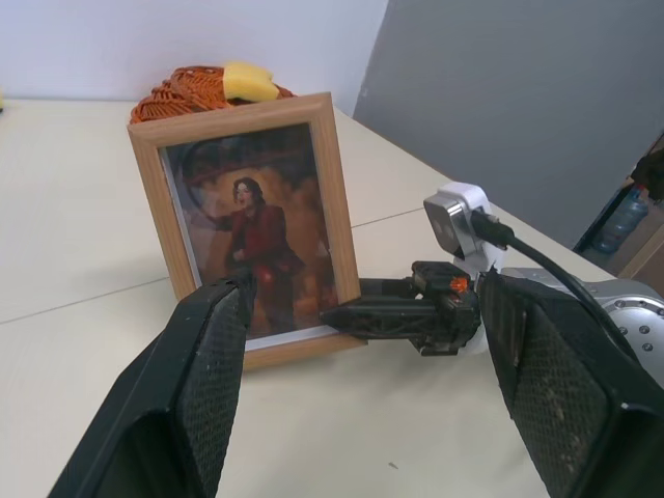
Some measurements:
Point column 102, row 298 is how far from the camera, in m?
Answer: 0.303 m
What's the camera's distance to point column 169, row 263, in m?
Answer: 0.245 m
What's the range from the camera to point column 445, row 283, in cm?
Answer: 25.6 cm
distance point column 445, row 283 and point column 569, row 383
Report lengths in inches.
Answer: 7.7 in
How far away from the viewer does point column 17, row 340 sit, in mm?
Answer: 260 mm
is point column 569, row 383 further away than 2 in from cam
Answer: Yes
